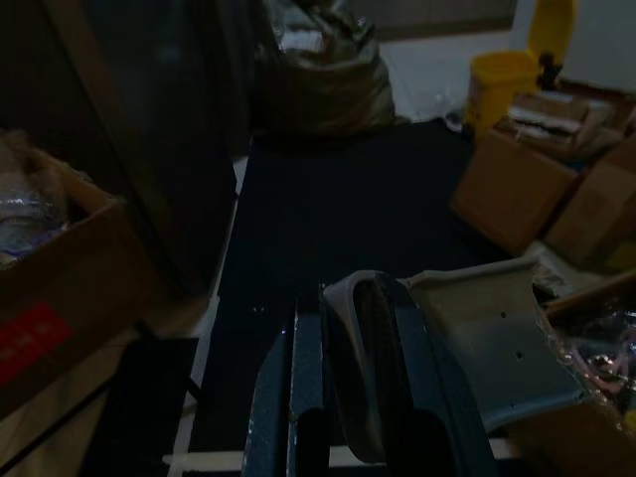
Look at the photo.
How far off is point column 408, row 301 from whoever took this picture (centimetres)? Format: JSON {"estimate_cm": 8.9}
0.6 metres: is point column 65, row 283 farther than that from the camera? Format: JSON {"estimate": false}
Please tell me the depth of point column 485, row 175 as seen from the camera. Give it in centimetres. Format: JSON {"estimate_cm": 101.4}
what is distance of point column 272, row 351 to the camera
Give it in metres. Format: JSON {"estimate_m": 0.080}
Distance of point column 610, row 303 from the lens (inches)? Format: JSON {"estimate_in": 22.7}
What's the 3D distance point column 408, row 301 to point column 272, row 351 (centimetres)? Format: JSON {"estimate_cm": 3.1}
